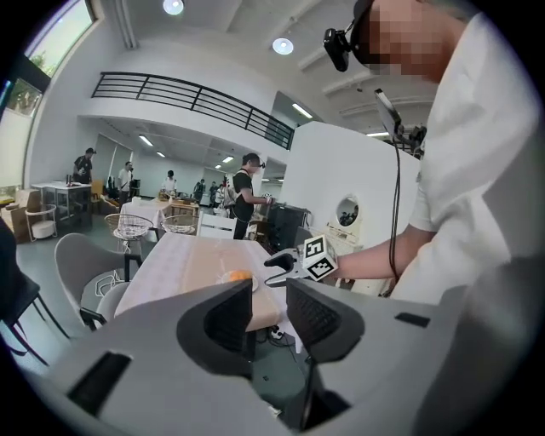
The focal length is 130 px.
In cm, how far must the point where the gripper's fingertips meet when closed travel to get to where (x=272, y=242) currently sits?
276.2

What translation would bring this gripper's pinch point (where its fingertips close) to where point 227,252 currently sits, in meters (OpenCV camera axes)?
(-0.284, 0.162, 0.643)

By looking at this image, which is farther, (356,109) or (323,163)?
(356,109)

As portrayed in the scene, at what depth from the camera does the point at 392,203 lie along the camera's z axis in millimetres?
1704

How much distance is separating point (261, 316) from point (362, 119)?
25.931ft

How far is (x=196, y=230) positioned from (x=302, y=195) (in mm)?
2616

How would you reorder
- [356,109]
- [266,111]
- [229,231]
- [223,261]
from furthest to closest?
[356,109], [266,111], [229,231], [223,261]

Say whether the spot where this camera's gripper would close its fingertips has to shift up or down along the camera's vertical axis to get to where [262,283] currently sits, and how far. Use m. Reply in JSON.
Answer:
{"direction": "down", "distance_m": 0.246}

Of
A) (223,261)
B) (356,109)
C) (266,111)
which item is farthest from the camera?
(356,109)

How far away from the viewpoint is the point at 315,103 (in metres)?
4.07

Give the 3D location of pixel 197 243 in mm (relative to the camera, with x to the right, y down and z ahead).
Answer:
(-482, 165, 755)

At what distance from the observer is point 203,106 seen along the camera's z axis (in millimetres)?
2389

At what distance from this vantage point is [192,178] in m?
5.88

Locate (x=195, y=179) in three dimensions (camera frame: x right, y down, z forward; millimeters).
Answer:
(-4018, -2005, 5974)

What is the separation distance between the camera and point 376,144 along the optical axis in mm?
1889

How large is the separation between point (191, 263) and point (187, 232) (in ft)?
4.20

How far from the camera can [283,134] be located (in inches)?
158.27

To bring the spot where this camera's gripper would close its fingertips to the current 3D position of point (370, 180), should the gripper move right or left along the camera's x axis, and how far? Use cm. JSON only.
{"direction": "right", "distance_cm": 184.0}

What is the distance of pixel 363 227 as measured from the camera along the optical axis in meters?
2.05

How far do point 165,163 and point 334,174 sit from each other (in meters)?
7.33

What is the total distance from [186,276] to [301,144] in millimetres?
4129

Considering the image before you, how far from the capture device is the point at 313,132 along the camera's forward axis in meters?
3.18

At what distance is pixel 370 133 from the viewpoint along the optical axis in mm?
4703

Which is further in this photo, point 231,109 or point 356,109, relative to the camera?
point 356,109

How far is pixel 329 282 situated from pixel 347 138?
300.9 cm

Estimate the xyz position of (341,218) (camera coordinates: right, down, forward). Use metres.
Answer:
(1.397, 0.017, 2.404)

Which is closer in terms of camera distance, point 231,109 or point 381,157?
point 381,157
